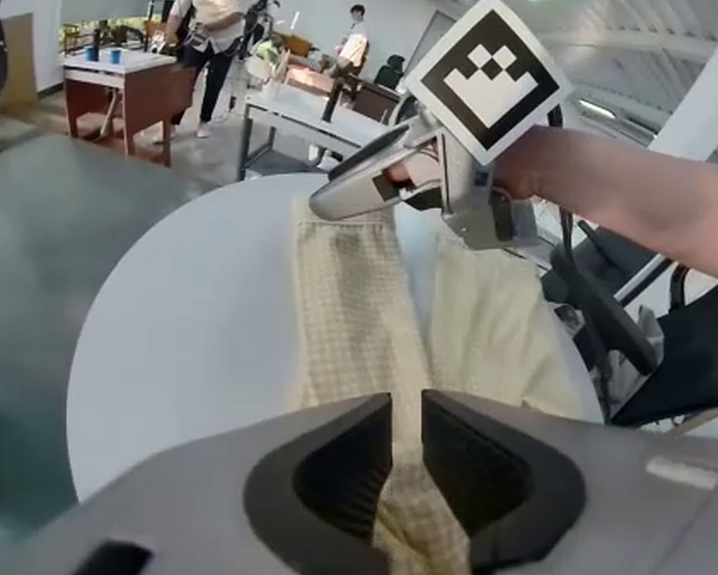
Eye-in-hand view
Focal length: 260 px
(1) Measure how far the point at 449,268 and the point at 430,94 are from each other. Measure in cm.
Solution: about 17.9 centimeters
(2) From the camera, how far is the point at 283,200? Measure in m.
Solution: about 0.247 meters
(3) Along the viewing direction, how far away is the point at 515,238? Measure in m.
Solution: about 0.176 meters
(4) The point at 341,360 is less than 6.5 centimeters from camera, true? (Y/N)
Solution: N
